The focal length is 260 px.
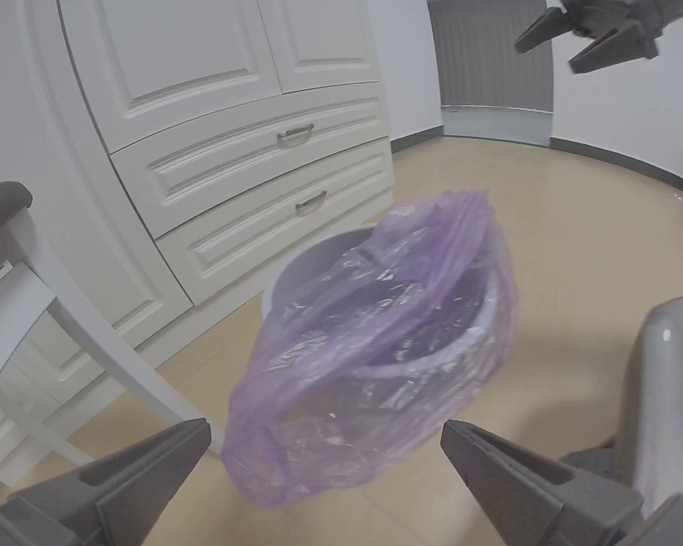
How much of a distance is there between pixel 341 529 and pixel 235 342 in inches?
16.86

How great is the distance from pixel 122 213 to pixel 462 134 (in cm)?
268.0

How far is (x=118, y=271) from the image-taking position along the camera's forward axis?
1.284 feet

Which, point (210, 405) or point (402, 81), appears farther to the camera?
point (402, 81)

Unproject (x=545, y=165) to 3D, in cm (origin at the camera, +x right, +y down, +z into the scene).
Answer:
(120.2, -65.2, 124.5)

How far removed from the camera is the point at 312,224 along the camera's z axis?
72.8 cm

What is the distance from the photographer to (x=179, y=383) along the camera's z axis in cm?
45.9

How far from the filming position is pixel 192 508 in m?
0.253

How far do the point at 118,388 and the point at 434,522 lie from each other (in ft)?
2.225

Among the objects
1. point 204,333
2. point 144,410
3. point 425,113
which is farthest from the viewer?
point 425,113

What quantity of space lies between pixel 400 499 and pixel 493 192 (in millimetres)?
1112

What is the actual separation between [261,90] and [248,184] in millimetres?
218

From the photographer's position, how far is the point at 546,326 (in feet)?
1.375

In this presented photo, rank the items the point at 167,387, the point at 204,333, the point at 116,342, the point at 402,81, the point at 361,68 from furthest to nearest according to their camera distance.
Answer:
the point at 402,81
the point at 361,68
the point at 204,333
the point at 167,387
the point at 116,342

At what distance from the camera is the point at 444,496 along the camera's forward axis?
0.788ft

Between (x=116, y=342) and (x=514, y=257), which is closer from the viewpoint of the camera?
(x=116, y=342)

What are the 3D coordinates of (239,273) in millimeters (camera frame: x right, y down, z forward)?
(-249, -2, 601)

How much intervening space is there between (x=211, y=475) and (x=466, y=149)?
2157 mm

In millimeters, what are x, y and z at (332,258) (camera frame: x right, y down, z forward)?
(-12, -20, 343)

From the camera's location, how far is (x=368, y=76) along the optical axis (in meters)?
0.698

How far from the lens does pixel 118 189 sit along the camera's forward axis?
35.5 cm

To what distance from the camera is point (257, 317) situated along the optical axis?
0.598 meters
